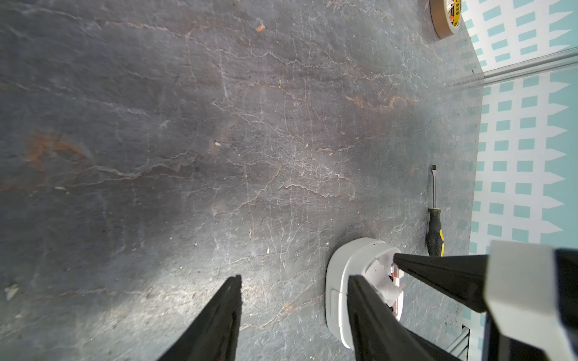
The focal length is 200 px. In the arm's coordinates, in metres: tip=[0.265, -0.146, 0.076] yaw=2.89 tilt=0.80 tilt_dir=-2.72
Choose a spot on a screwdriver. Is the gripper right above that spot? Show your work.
Screwdriver: at (434, 238)
Where the gripper would land: (236, 250)
Error right in the picture ≈ 0.353 m
Error up in the picture ≈ -0.056 m (measured parallel to the ground, though from here the point appears above the landing spot)
Picture right, in the arm's axes = (cos(yaw), sin(yaw)) = (cos(2.89), sin(2.89)) = (-0.969, 0.249)
Picture up, in the arm's axes = (-sin(yaw), cos(yaw)) = (-0.249, -0.969)
Move = error right × picture right + error up × picture up = 0.353 × (-0.969, 0.249) + (-0.056) × (-0.249, -0.969) = (-0.328, 0.142) m
New position = tip + move = (0.265, -0.146) + (-0.328, 0.142) = (-0.063, -0.004) m
Distance to move = √((-0.328)² + 0.142²) = 0.357 m
Lined up (within 0.02 m)? 0.357 ≥ 0.02, so no
